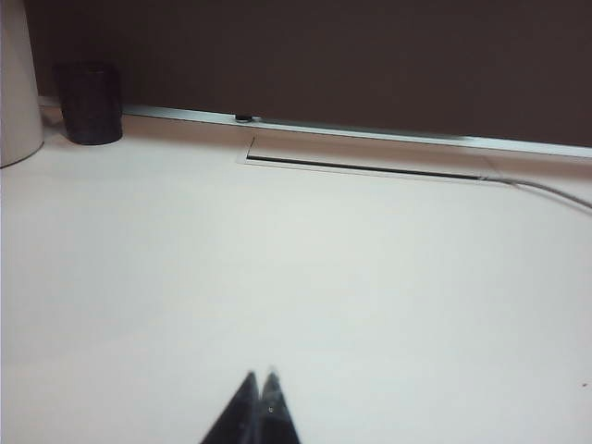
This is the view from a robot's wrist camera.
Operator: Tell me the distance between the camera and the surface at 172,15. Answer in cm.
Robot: about 61.8cm
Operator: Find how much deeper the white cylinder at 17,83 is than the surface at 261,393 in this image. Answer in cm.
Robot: about 22.4cm
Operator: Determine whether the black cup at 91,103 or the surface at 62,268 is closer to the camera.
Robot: the surface at 62,268
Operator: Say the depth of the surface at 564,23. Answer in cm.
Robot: about 60.3cm
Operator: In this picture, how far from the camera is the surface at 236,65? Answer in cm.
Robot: about 65.6cm
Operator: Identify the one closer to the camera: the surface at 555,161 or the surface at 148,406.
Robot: the surface at 148,406
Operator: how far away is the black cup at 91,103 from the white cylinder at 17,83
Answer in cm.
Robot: about 9.1cm
